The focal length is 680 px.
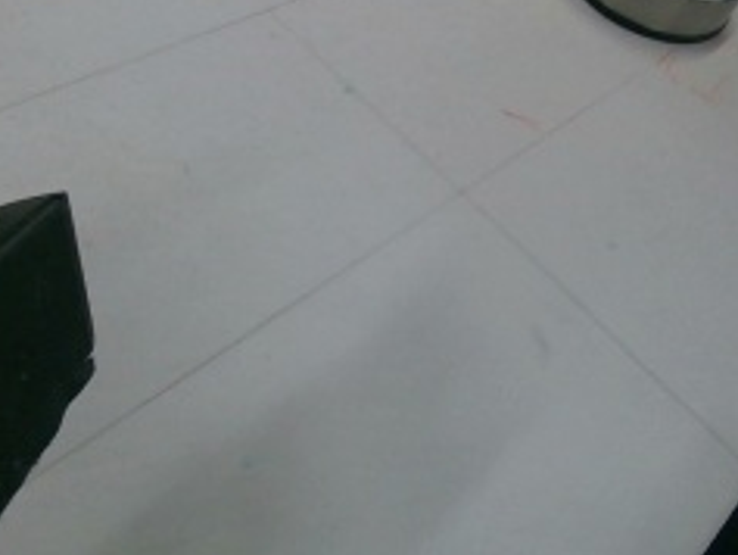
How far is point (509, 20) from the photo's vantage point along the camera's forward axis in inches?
9.83

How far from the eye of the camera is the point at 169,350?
156mm

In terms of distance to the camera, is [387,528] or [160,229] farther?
[160,229]

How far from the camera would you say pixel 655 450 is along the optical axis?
167 mm

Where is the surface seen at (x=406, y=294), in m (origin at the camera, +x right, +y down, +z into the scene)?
(0.010, 0.005, 0.177)

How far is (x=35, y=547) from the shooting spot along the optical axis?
0.423 ft

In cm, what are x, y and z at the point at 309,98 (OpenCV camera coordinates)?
(-1.8, -5.5, 20.8)

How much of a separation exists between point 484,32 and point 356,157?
81 millimetres

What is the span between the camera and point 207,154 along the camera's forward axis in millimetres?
189

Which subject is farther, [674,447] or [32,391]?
[674,447]

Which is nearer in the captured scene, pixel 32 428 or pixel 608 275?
pixel 32 428

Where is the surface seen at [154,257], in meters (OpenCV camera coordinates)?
(-0.053, -0.005, 0.169)

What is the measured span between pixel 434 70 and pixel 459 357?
0.347ft

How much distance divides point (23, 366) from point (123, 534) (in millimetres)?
77

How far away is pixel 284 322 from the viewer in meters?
0.166

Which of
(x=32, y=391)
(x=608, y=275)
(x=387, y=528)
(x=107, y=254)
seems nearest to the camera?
(x=32, y=391)

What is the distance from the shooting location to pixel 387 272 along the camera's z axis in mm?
180

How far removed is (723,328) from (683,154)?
69 mm

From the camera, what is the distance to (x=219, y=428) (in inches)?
5.84

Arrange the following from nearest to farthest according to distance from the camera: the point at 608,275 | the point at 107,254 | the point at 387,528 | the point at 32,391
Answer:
the point at 32,391 < the point at 387,528 < the point at 107,254 < the point at 608,275

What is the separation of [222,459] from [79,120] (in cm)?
10.4

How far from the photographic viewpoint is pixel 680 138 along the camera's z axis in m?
0.234

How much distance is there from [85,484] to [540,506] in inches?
3.87
